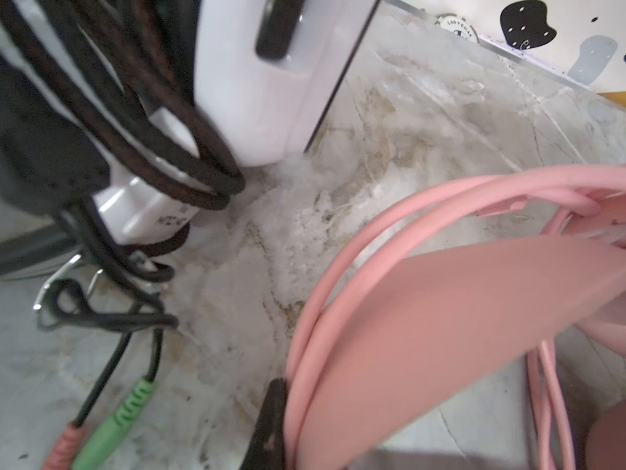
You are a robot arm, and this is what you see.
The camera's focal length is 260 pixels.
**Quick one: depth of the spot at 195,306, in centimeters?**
Its depth is about 10.5 cm.

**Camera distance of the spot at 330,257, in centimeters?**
The depth is 12.8 cm.

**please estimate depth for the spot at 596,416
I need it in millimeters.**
Estimated at 152 mm.

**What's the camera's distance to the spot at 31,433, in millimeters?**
It's 81 mm away.

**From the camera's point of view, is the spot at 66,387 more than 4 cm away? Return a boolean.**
true

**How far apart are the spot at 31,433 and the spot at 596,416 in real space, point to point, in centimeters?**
Somewhere around 26.6 cm.

